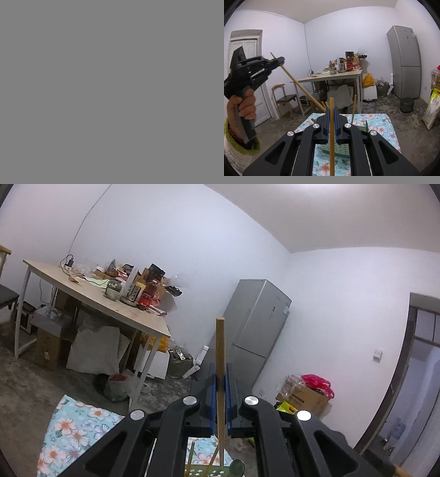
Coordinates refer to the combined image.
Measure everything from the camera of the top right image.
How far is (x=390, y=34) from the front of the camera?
1256 millimetres

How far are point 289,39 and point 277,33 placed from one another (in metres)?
0.42

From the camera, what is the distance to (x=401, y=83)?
1.29 metres

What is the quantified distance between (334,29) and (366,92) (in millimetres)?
2018

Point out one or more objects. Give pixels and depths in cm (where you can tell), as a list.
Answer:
- chair (284, 97): 160.4 cm
- rice cooker (406, 104)
- white door (249, 54)
- cluttered wooden table (332, 77): 108.1 cm
- floral cloth (379, 127): 35.1 cm
- grey fridge (405, 61)

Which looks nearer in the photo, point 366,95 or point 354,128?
point 354,128

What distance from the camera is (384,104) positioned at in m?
1.46

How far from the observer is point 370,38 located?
1.73 metres

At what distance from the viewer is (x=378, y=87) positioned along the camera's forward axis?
5.645ft

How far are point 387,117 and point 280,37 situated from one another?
2.52 metres

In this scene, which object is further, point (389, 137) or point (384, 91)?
point (384, 91)

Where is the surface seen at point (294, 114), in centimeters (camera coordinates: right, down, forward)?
(-83.6, 55.4, 168.5)

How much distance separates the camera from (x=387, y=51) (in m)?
1.64

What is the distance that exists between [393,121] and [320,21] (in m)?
3.30

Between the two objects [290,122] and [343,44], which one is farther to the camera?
[343,44]

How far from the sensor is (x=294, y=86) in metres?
1.46

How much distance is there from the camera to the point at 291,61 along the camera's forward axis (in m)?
1.97

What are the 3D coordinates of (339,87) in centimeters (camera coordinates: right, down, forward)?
(16.5, -4.6, 168.9)
